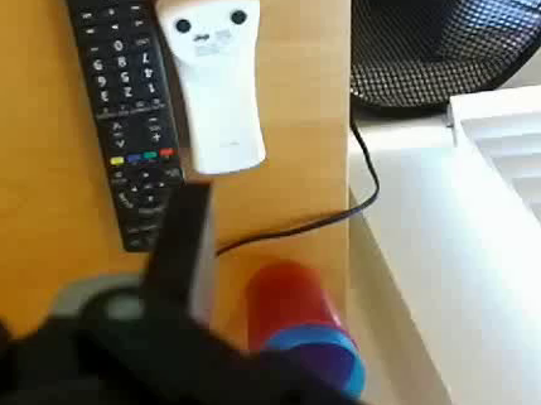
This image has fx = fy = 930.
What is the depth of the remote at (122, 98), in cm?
57.2
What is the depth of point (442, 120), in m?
1.031
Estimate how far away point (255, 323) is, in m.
0.644
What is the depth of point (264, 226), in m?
0.668
